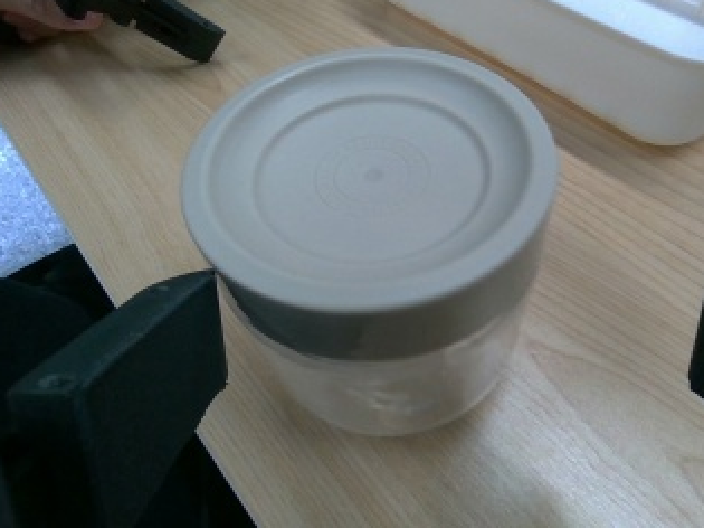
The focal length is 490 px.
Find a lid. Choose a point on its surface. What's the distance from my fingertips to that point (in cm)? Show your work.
Where the fingertips would meet: pixel (451, 287), depth ≈ 11.2 cm
Lid: pixel (372, 168), depth ≈ 10.8 cm
Ahead = object depth − fingertip depth = 10.8 − 11.2 = -0.4 cm
Right of the fingertips ≈ -1.8 cm
Down from the fingertips ≈ -2.7 cm
Total distance = √(ahead² + right² + down²) = √((-0.4)² + (-1.8)² + (-2.7)²) = 3.3 cm
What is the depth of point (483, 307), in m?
0.090
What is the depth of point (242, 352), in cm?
17.1
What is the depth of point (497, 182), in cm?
10.1
